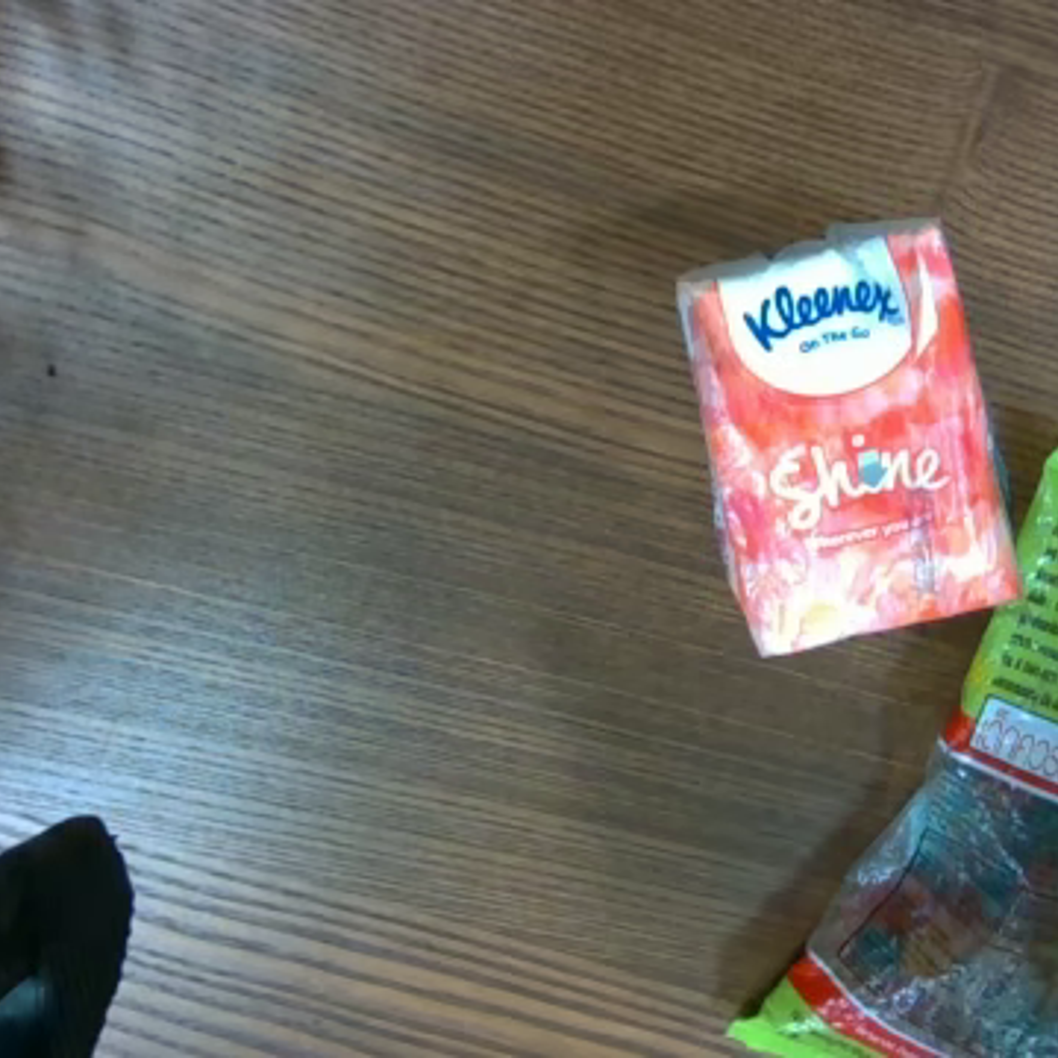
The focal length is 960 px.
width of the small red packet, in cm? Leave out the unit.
5.0
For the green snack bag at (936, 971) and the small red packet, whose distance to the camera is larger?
green snack bag
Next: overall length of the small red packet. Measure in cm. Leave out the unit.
7.5
